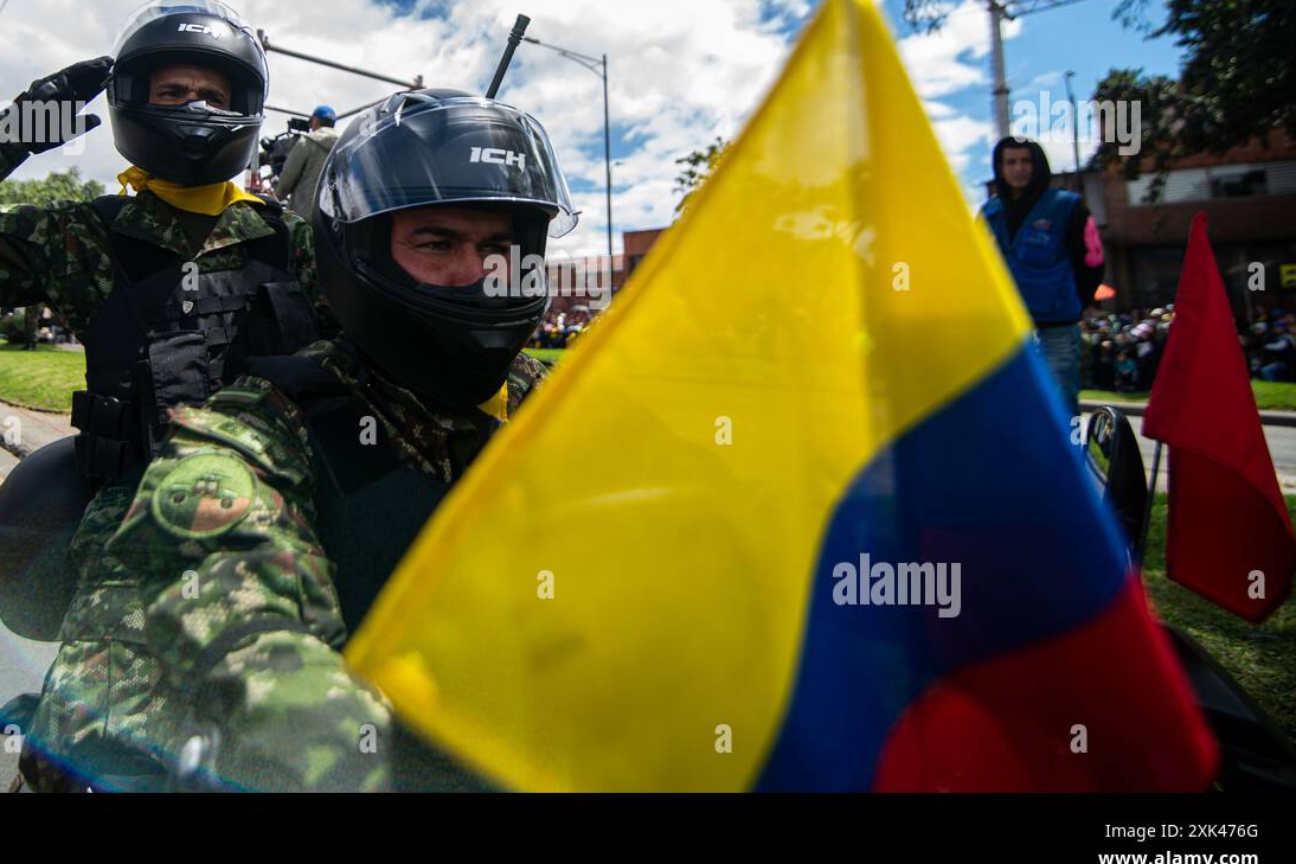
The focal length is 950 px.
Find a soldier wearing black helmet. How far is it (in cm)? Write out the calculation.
Location: (114, 298)
Edge pixels: (52, 754), (138, 8)
Span in the image = √((138 − 52)² + (754 − 8)²) = 751 px
Real span ≈ 106.3 cm
Depth = focal length × real span / span in the image = 950 × 106.3 / 751 = 134.5 cm
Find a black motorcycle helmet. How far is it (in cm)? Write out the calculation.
Location: (429, 176)
Edge pixels: (429, 398), (444, 90)
Span in the image = √((444 − 429)² + (398 − 90)²) = 308 px
Real span ≈ 31.6 cm
Depth = focal length × real span / span in the image = 950 × 31.6 / 308 = 97.5 cm
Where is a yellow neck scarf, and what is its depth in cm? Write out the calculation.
Location: (186, 193)
Edge pixels: (120, 180), (261, 203)
Span in the image = √((261 − 120)² + (203 − 180)²) = 143 px
Real span ≈ 21.9 cm
Depth = focal length × real span / span in the image = 950 × 21.9 / 143 = 145.5 cm
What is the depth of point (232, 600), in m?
0.687
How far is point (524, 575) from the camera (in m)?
0.600
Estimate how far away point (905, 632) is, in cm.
59.8
